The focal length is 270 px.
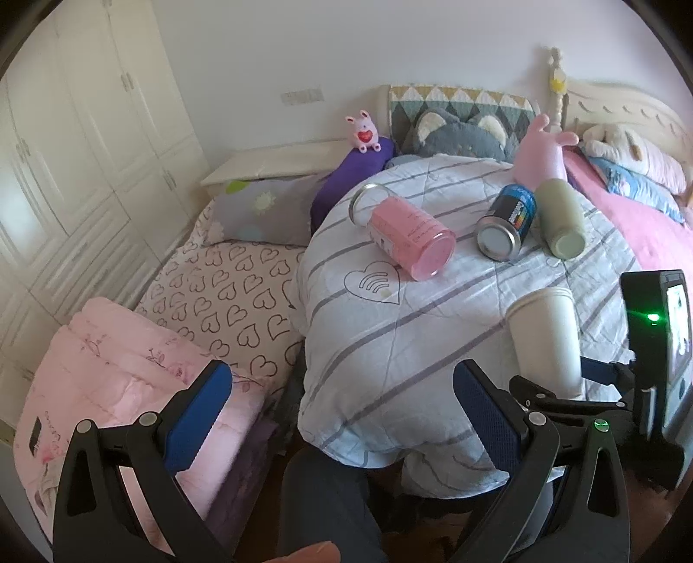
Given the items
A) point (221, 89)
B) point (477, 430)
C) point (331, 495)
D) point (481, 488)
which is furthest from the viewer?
point (221, 89)

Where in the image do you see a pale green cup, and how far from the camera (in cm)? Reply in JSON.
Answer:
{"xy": [561, 223], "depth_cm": 24.5}

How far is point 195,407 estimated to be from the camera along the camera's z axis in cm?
7.5

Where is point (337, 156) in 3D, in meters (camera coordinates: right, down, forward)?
(-0.019, -0.630, 1.193)

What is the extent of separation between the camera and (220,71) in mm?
1107

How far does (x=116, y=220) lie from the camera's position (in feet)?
3.70

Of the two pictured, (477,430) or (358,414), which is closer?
(477,430)

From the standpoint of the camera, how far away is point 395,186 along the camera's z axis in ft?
1.43

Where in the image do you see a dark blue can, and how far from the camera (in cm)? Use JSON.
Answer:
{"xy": [507, 225], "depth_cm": 25.2}

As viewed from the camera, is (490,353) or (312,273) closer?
(490,353)

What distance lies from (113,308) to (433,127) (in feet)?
4.59

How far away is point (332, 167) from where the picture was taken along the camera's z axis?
3.634ft

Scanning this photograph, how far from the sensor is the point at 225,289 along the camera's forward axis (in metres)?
0.96

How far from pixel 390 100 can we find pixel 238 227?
874 mm

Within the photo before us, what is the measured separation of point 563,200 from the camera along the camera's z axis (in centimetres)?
25.1

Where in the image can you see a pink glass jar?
(407,234)

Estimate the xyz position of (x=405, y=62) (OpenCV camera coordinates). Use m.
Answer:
(0.294, -1.029, 0.885)

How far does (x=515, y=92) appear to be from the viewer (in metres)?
0.78

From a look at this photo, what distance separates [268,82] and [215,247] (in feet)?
3.21

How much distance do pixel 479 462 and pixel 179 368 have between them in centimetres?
64.1
